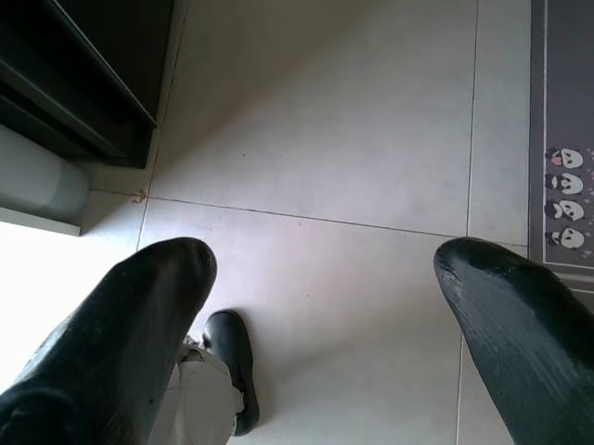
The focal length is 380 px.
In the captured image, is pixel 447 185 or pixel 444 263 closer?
pixel 444 263

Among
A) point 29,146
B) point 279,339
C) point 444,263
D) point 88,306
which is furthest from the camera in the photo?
point 279,339

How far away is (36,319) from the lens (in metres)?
0.634

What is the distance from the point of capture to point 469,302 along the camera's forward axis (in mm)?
84

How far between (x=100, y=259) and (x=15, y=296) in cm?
15.3

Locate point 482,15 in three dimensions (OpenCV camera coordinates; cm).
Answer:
(37.7, -41.9, 77.1)

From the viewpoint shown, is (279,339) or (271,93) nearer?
(279,339)

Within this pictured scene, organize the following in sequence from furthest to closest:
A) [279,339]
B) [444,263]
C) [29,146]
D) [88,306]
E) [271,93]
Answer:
1. [271,93]
2. [279,339]
3. [29,146]
4. [444,263]
5. [88,306]

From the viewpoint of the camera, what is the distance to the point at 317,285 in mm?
652

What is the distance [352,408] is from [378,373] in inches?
2.83

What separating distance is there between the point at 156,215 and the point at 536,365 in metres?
0.669

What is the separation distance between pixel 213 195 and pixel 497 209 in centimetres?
51.4

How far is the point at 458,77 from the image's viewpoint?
28.99 inches

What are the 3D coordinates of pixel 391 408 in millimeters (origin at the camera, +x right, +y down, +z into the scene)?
(153, 318, 625)

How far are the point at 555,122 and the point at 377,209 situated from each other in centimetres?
39.0

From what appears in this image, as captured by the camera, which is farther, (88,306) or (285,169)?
(285,169)

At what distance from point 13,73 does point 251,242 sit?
15.63 inches

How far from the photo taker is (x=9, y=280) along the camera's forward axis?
64.2 cm

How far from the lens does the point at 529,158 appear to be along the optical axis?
0.703 m

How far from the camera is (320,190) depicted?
26.69 inches

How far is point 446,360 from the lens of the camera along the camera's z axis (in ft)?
2.099

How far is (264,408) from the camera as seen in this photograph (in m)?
0.618

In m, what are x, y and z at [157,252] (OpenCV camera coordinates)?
(-0.030, 0.007, 0.080)
